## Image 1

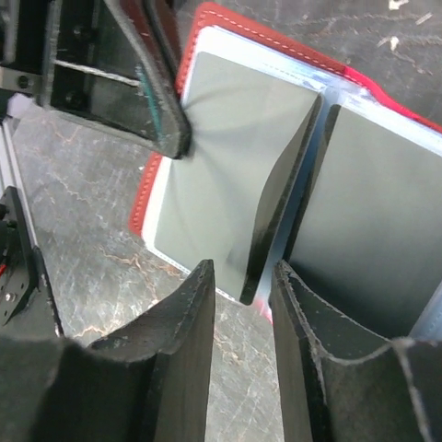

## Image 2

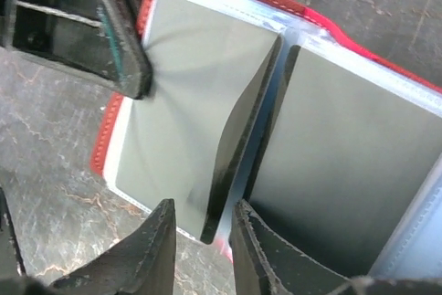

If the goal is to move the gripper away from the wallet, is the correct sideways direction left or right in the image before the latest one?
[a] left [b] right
a
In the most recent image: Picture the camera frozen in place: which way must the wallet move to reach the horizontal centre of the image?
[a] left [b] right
a
